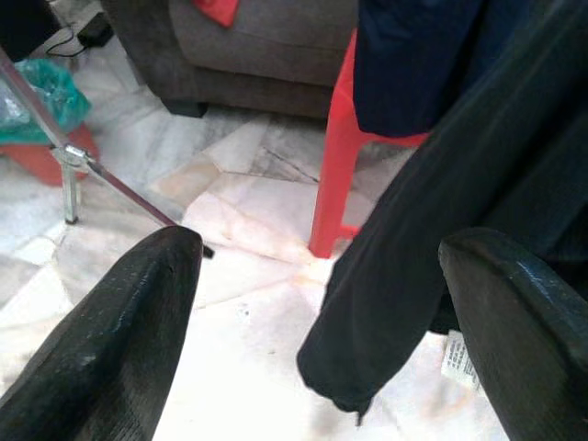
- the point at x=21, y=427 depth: 5 cm
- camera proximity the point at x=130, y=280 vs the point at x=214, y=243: The point at x=130, y=280
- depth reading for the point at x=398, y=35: 41 cm
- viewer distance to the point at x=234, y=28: 82 cm
